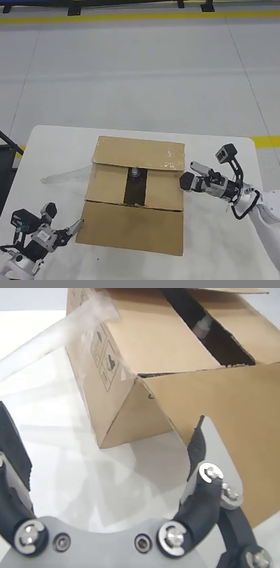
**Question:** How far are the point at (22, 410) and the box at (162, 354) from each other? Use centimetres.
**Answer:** Close to 22.2 centimeters.

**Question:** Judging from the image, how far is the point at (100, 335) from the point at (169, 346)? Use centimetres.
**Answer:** The distance is about 7.2 centimeters.

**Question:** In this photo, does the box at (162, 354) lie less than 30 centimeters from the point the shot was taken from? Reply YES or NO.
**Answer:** YES

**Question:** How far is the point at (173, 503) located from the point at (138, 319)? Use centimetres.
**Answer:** roughly 24.3 centimeters

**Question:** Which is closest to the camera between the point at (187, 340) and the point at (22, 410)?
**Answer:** It looks like the point at (187, 340) is nearer.

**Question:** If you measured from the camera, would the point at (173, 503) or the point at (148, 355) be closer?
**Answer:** The point at (148, 355) is nearer the lens.

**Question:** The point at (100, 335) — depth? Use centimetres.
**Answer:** Roughly 19.4 centimeters from the viewpoint.

